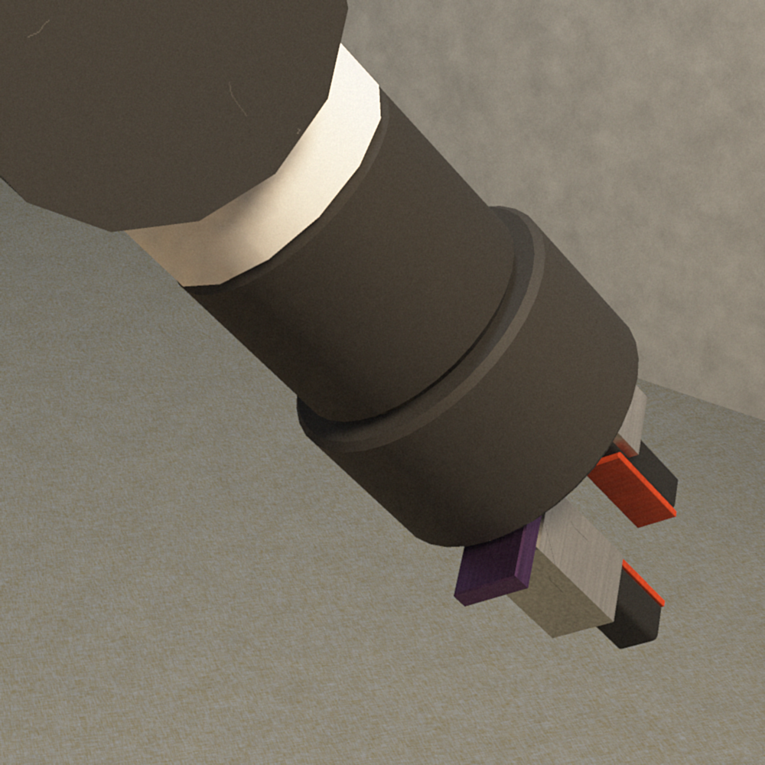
Distance from camera: which is greater, the spot at x=173, y=212 or the spot at x=544, y=579? Reply in plain English.
Answer:
The spot at x=544, y=579 is further away.
Check whether the distance from the camera to the spot at x=571, y=618 is below 28 cm.
Answer:
no
Depth reading at the spot at x=367, y=757 (cm)? Roughly is fine. Reply in plain English.
Answer:
That's 211 cm.
Looking at this photo, is the spot at x=667, y=94 farther from the camera than the spot at x=577, y=421?
Answer:
yes
